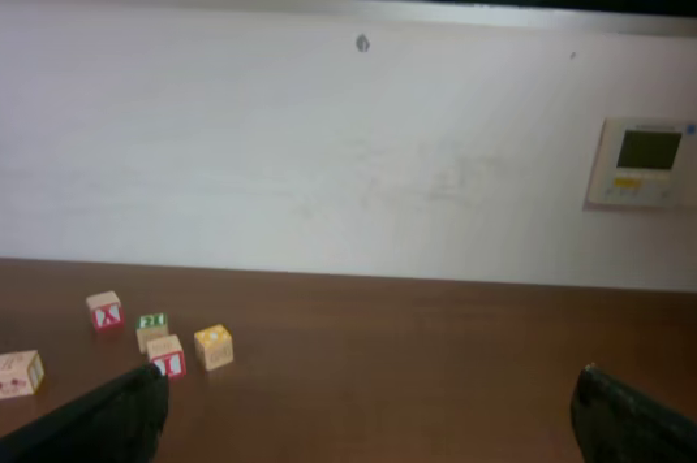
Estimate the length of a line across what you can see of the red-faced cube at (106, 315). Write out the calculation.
Physical span ≈ 4.0 cm
Opposite edges: (101, 294), (110, 327)
Apparent span = √((110 − 101)² + (327 − 294)²) = 34 px
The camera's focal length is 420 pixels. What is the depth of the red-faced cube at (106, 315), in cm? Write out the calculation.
Depth = focal length × physical span / apparent span = 420 × 4.0 / 34 = 49.4 cm
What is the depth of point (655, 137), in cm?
59.3
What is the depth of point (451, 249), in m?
0.657
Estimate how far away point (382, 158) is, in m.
0.608
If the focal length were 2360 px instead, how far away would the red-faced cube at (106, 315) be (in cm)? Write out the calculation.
Depth = focal length × physical span / apparent span = 2360 × 4.0 / 34 = 277.6 cm
